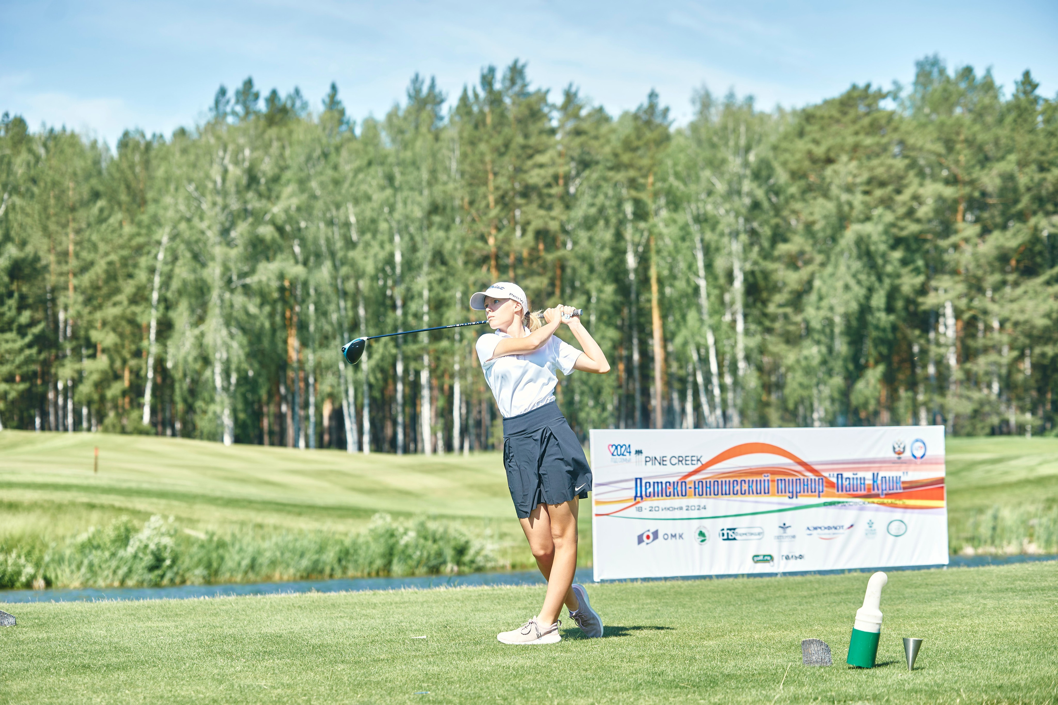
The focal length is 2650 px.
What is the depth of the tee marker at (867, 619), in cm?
998.0
